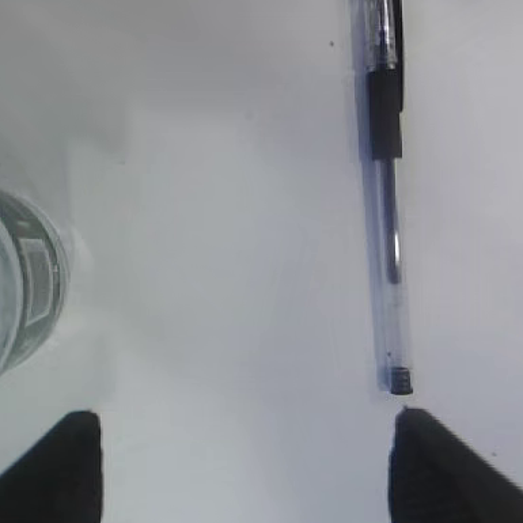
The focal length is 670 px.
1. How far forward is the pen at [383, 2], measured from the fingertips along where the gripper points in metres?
About 0.153 metres.
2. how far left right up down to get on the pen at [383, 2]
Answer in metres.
Right by 0.049 metres, up by 0.080 metres.
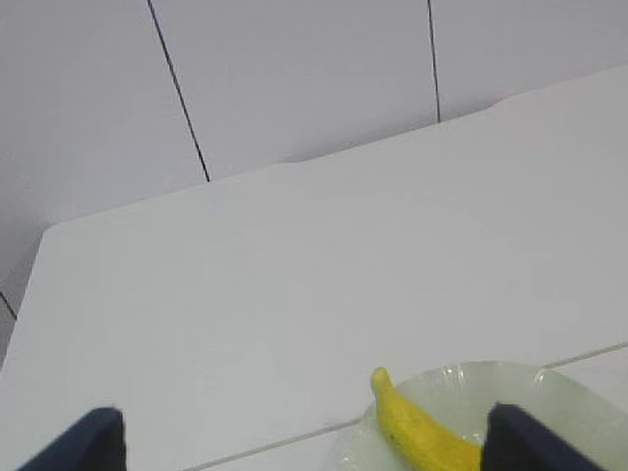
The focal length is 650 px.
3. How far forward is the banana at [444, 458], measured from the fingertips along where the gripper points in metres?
About 0.326 metres.
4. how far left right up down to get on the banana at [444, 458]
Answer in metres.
Right by 0.115 metres, down by 0.240 metres.
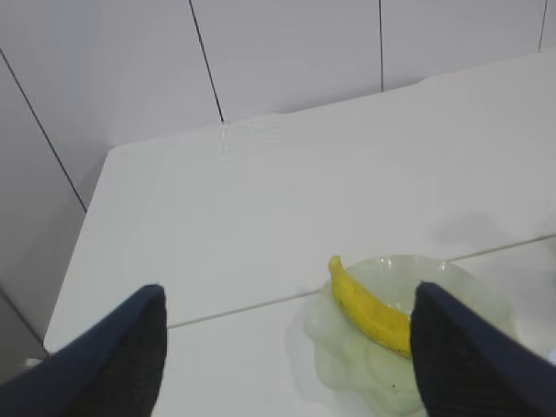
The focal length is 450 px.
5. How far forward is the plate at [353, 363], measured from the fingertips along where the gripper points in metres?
About 0.311 metres.
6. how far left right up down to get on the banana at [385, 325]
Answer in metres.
Right by 0.116 metres, down by 0.249 metres.
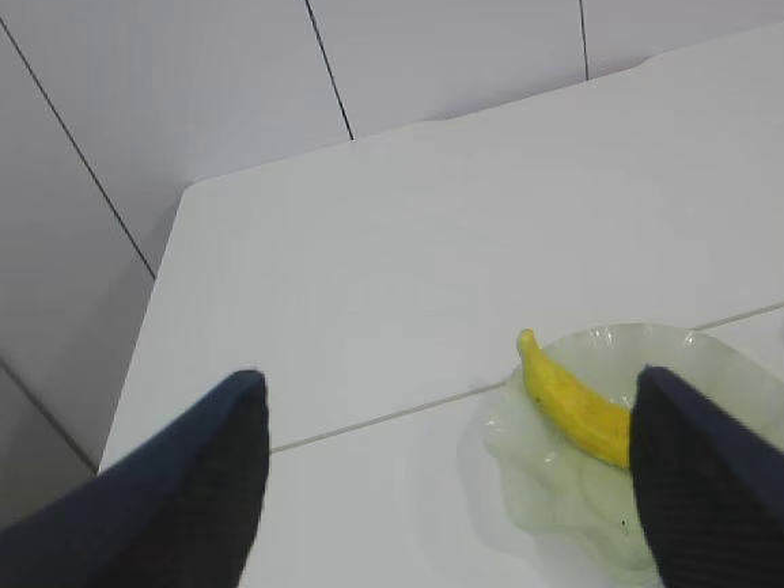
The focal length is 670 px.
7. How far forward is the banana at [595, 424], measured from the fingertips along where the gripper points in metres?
About 0.325 metres.
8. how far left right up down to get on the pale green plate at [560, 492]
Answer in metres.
Right by 0.089 metres, down by 0.283 metres.
